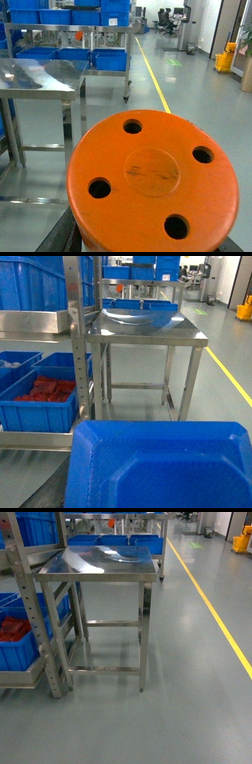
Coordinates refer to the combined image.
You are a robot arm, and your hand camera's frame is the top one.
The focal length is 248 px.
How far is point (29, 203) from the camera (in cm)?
127.5
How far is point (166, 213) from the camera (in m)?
0.063
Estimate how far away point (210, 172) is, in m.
0.064
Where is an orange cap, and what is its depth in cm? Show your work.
Position in the image: (152, 198)
Opposite edges: (79, 229), (224, 152)
Size in pixels = √((224 - 79)² + (229 - 152)²) = 164 px
Real size ≈ 4.4 cm
Distance from the camera = focal length × real size / size in pixels = 248 × 4.4 / 164 = 6.7 cm
